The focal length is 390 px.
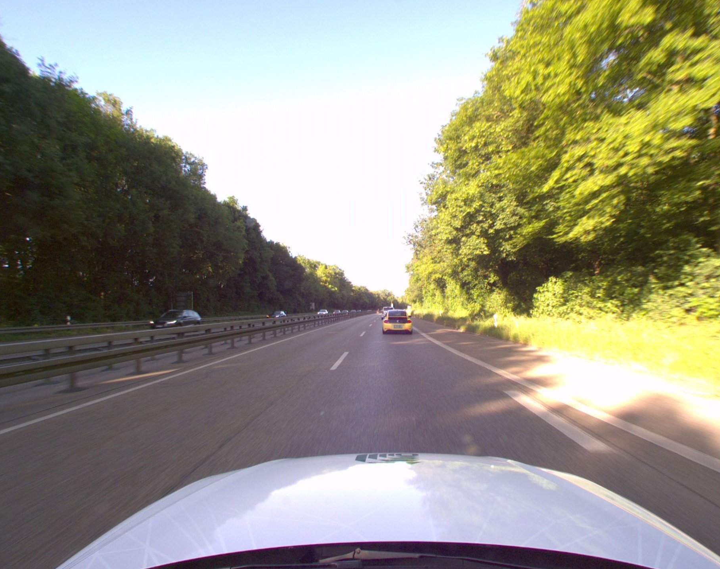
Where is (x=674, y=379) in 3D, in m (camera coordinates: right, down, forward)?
(6.55, 1.95, 7.56)

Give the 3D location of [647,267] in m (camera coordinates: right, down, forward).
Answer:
(10.70, -0.64, 13.76)

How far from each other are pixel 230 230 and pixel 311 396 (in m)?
52.1

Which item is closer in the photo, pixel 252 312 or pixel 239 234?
pixel 239 234

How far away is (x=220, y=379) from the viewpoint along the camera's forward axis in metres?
8.44

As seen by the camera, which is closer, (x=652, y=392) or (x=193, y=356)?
(x=652, y=392)

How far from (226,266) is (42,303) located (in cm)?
3132

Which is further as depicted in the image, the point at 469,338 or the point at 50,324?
the point at 50,324

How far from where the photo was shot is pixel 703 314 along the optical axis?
11.1 metres

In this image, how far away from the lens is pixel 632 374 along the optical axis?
822 cm

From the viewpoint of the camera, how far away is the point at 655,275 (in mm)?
13560

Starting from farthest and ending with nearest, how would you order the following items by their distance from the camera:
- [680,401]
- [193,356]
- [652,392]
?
[193,356] > [652,392] > [680,401]

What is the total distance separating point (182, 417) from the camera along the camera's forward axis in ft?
18.4

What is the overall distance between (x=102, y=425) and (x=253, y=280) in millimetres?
61862

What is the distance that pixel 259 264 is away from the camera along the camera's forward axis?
221ft

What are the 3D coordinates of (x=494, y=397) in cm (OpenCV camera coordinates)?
(233, 193, 645)

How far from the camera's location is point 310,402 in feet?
20.7

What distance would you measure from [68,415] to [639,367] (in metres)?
11.3

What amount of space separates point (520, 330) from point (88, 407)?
15.3m

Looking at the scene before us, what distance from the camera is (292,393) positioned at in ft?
23.1

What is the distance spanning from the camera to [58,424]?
531 centimetres

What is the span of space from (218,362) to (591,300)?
51.0 ft

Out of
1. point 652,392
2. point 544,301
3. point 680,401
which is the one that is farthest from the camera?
point 544,301
